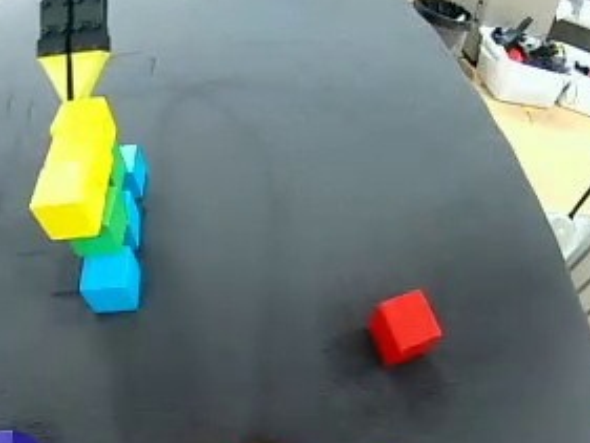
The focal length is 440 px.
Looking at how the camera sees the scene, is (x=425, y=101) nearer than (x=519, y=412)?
No

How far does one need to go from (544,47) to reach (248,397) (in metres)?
2.148

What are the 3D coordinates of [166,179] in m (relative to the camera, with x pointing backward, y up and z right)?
(-0.332, 0.034, -0.097)

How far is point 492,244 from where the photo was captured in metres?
0.319

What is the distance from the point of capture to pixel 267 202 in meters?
0.323

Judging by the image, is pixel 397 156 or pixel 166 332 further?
pixel 397 156

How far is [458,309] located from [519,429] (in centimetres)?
9.0

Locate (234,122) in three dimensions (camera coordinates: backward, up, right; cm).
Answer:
(-37.8, 8.7, -5.0)

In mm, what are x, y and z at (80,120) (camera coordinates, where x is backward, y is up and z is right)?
(-241, 66, -125)

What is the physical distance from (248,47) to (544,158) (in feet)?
5.118

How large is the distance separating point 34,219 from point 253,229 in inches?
6.77

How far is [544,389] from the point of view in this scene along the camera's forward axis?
0.251m

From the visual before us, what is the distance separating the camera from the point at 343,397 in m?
0.240

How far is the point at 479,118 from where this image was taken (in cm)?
41.5

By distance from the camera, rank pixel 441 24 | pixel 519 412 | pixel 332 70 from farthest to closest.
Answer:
pixel 441 24, pixel 332 70, pixel 519 412

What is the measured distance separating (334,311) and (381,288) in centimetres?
3.7

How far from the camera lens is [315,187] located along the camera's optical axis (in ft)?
1.103

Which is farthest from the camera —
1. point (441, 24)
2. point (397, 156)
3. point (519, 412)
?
point (441, 24)

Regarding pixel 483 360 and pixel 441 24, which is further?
pixel 441 24

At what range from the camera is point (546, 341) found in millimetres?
273

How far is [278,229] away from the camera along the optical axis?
0.309 metres

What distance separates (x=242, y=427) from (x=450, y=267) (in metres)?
0.180

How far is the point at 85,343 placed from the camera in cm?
24.5
